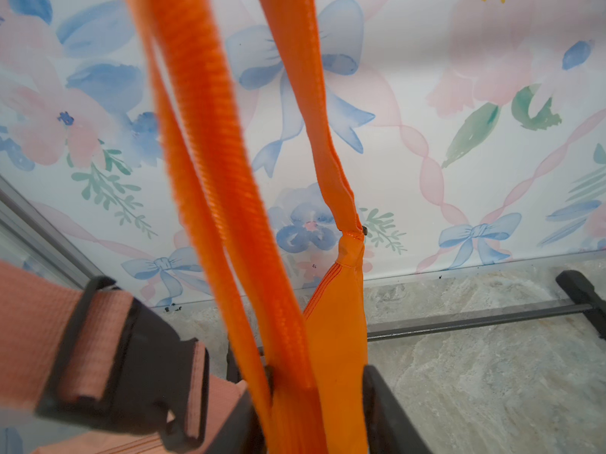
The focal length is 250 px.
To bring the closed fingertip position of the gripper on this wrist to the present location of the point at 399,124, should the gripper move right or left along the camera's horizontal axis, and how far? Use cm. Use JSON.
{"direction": "right", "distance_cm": 11.8}

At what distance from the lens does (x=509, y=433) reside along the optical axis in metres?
0.305

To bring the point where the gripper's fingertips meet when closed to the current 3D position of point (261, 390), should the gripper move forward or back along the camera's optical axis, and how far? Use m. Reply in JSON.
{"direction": "back", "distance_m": 0.017}

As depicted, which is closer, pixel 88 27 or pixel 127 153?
pixel 88 27

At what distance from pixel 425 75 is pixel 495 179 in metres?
0.204

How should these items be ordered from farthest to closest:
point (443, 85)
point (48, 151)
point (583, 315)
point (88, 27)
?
point (583, 315) > point (48, 151) > point (443, 85) > point (88, 27)

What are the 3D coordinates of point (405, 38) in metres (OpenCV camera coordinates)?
(0.108, -0.185, 0.263)

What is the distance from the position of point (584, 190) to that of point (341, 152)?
41.6 cm

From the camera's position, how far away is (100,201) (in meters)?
0.373

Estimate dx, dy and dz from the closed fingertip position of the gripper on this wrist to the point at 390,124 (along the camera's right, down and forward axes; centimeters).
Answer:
(10.6, -17.4, 22.5)

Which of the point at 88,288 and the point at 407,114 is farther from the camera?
the point at 407,114

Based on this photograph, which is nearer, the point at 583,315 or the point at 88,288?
the point at 88,288

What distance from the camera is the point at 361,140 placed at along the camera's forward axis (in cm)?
33.1

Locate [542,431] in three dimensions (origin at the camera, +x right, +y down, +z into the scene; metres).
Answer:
(0.307, 0.245, 0.300)

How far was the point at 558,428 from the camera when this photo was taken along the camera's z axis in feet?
0.984

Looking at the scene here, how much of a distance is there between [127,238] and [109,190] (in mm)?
87

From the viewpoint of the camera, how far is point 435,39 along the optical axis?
0.264m

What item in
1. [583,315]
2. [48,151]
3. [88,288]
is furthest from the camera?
[583,315]

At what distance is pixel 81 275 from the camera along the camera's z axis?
43.5cm

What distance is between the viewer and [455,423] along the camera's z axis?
0.320m

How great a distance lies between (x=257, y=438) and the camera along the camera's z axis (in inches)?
2.66

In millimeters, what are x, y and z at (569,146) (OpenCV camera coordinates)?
(383, -109, 342)

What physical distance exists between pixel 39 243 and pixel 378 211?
0.497 m

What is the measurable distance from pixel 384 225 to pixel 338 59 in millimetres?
247

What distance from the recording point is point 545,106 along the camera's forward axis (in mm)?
309

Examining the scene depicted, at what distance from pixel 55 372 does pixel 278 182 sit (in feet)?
0.992

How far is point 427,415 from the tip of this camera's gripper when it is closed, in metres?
0.344
